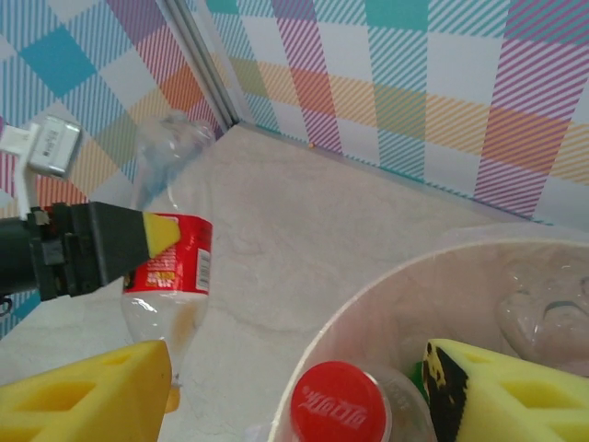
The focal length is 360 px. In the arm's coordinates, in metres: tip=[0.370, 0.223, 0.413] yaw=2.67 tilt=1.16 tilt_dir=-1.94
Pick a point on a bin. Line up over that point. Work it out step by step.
Bin: pixel (368, 305)
Where the gripper would land: (315, 388)
Gap right in the image: about 0.019 m
Gap up in the image: about 0.068 m
Image right, in the arm's axes = (cos(yaw), sin(yaw)) = (cos(2.67), sin(2.67)) = (-0.891, 0.454)
Image up, in the arm's axes = (-sin(yaw), cos(yaw)) = (-0.454, -0.891)
Move = gap right * image right + gap up * image up = 0.019 * (-0.891, 0.454) + 0.068 * (-0.454, -0.891) = (-0.048, -0.052) m
Target = tip + move = (0.370, 0.223) + (-0.048, -0.052) = (0.322, 0.171) m
Distance to move = sqrt((-0.048)^2 + (-0.052)^2) = 0.071 m
Lined up to begin with (within 0.02 m)? 0.071 >= 0.02, so no
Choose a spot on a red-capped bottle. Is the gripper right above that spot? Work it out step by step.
Red-capped bottle: pixel (336, 405)
Where the gripper would land: (315, 388)
Gap right in the image: about 0.006 m
Gap up in the image: about -0.006 m
Image right, in the arm's axes = (cos(yaw), sin(yaw)) = (cos(2.67), sin(2.67)) = (-0.891, 0.454)
Image up, in the arm's axes = (-sin(yaw), cos(yaw)) = (-0.454, -0.891)
Move = gap right * image right + gap up * image up = 0.006 * (-0.891, 0.454) + (-0.006) * (-0.454, -0.891) = (-0.003, 0.008) m
Target = tip + move = (0.370, 0.223) + (-0.003, 0.008) = (0.367, 0.231) m
Distance to move = sqrt((-0.003)^2 + 0.008^2) = 0.009 m
Lined up (within 0.02 m)? 0.009 < 0.02, so yes
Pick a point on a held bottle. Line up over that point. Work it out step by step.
Held bottle: pixel (170, 267)
Where the gripper would land: (315, 388)
Gap right in the image: about -0.129 m
Gap up in the image: about 0.123 m
Image right, in the arm's axes = (cos(yaw), sin(yaw)) = (cos(2.67), sin(2.67)) = (-0.891, 0.454)
Image up, in the arm's axes = (-sin(yaw), cos(yaw)) = (-0.454, -0.891)
Move = gap right * image right + gap up * image up = -0.129 * (-0.891, 0.454) + 0.123 * (-0.454, -0.891) = (0.059, -0.168) m
Target = tip + move = (0.370, 0.223) + (0.059, -0.168) = (0.429, 0.055) m
Distance to move = sqrt(0.059^2 + (-0.168)^2) = 0.178 m
Lined up to begin with (within 0.02 m)? 0.178 >= 0.02, so no
